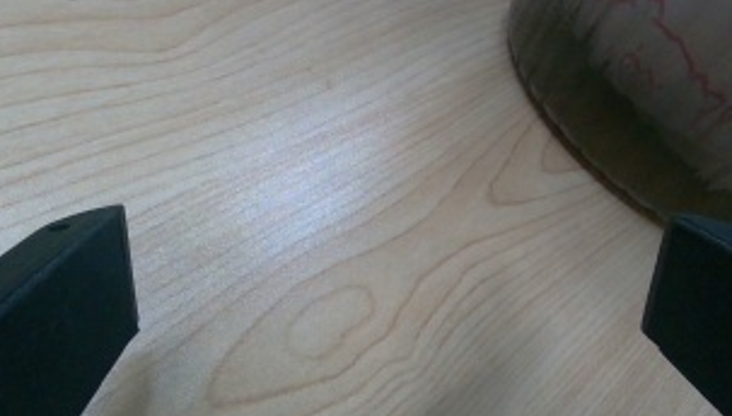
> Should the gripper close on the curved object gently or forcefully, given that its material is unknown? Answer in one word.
Gently
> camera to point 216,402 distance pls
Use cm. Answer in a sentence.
From where the picture was taken, point 216,402 is about 10.3 centimeters away.
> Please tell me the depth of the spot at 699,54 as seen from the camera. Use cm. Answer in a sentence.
Relative to the camera, the spot at 699,54 sits at a depth of 14.5 centimeters.
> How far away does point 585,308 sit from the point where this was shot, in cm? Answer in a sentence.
In camera coordinates, point 585,308 has a depth of 14.7 centimeters.
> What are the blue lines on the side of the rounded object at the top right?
The lines are red, not blue.
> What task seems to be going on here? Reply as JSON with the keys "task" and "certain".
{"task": "possibly moving an open gripper near a rounded object", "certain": false}
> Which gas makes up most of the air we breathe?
Nitrogen
